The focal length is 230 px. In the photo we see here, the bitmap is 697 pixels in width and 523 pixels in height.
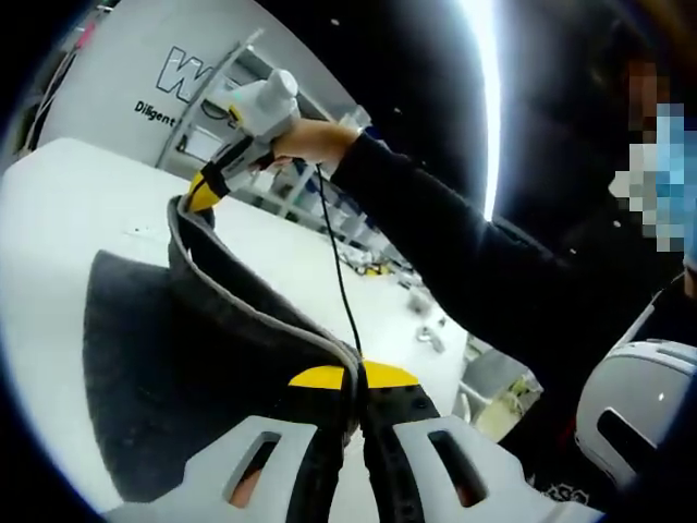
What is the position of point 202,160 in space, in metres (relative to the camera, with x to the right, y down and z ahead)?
(-1.471, -0.979, 1.758)

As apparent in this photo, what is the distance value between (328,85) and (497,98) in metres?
2.229

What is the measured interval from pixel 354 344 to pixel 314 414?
1.378 feet

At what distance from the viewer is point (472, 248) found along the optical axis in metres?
0.259

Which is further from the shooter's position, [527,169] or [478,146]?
[478,146]

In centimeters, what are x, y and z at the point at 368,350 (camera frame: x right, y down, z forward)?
(3.5, 19.4, 47.8)

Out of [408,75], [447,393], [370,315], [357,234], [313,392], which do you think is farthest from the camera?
[357,234]

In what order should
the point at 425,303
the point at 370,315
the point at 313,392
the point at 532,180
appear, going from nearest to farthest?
the point at 313,392 < the point at 370,315 < the point at 425,303 < the point at 532,180

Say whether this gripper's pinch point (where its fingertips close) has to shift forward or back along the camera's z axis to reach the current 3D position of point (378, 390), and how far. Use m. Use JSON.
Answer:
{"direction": "back", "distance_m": 0.046}

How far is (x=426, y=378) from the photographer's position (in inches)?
19.40

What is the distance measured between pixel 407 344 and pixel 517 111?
2487 millimetres

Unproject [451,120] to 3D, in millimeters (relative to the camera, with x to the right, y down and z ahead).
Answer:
(1300, -1851, 2443)

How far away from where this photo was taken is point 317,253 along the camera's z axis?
102.6cm

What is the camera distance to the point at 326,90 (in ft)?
8.394

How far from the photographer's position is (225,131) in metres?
2.044

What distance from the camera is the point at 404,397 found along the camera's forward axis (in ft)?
0.241

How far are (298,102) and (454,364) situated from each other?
2.784m

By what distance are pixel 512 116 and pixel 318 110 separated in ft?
6.964

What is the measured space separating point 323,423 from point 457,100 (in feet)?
9.851

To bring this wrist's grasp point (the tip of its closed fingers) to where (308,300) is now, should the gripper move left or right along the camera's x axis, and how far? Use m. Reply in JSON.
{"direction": "left", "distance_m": 0.101}

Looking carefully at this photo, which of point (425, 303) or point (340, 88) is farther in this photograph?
point (340, 88)

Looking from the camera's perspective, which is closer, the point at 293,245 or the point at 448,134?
the point at 293,245

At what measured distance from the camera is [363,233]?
14.226 ft

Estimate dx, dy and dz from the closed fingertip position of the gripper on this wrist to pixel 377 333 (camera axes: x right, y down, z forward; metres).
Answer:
(0.068, 0.142, 0.467)

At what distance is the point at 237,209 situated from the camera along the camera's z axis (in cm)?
86.2

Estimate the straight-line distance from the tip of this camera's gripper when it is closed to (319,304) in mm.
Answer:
438

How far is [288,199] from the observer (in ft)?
8.489
